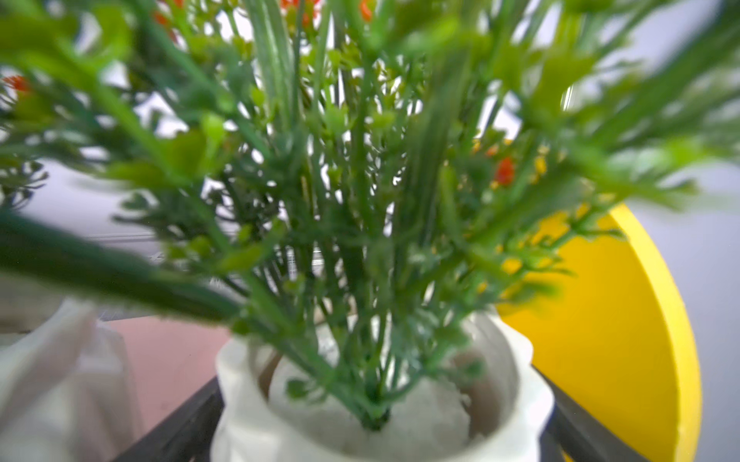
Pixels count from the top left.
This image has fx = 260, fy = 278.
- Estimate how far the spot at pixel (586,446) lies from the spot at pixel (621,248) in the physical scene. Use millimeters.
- It comes to 62 millimeters.
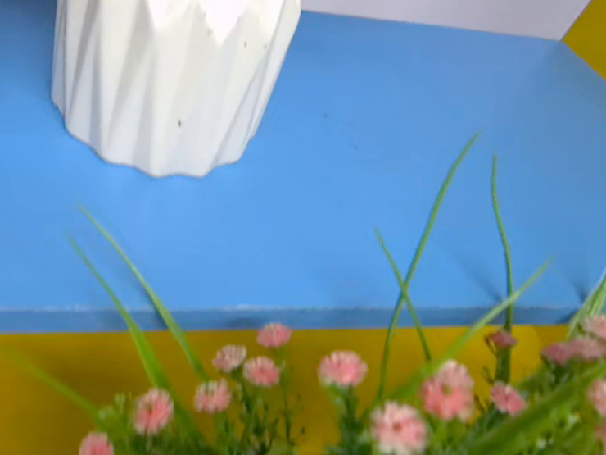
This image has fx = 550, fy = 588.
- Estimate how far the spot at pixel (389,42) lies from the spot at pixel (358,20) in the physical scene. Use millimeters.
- It comes to 24 millimeters.
